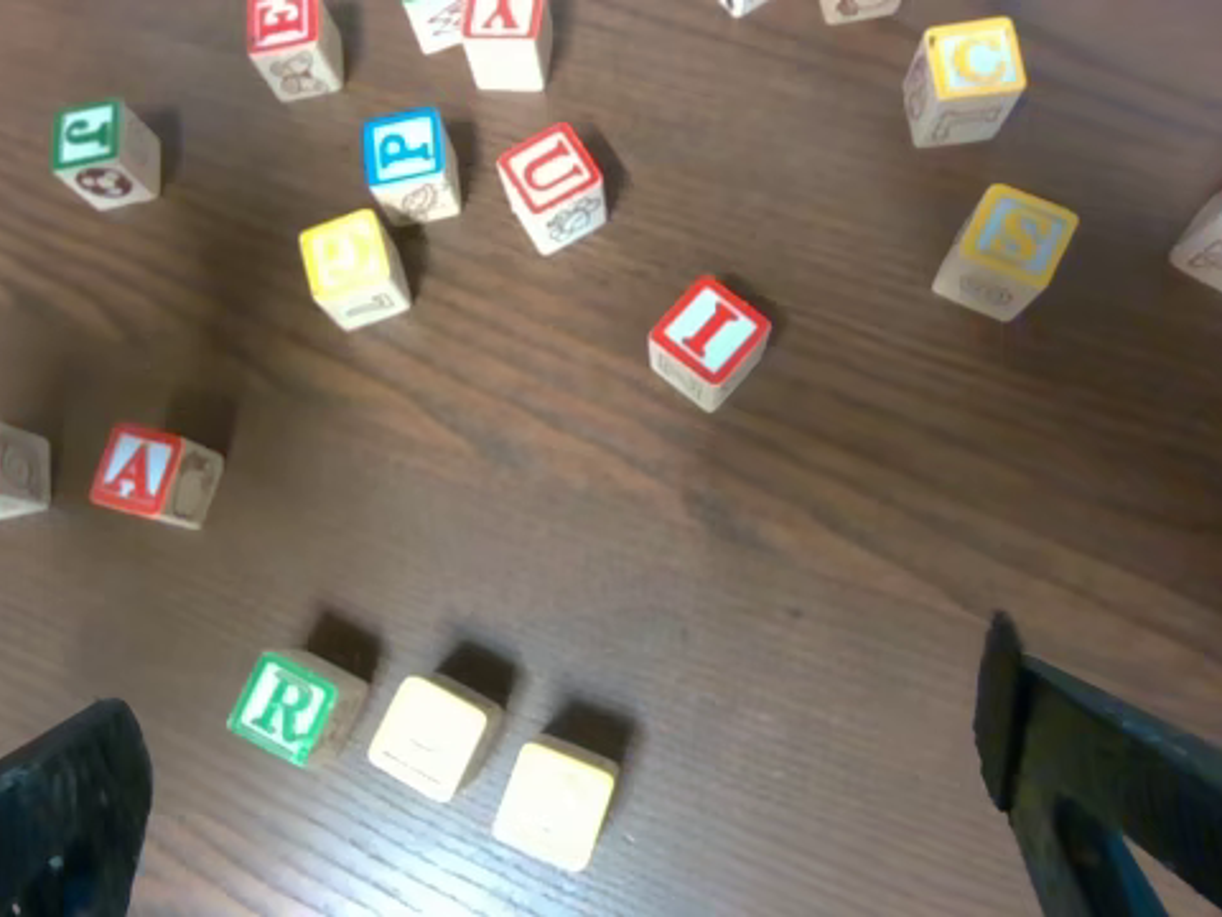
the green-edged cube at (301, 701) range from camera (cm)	26.8
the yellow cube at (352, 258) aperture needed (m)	0.034
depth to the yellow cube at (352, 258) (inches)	12.0
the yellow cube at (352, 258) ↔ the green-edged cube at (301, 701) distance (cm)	15.7
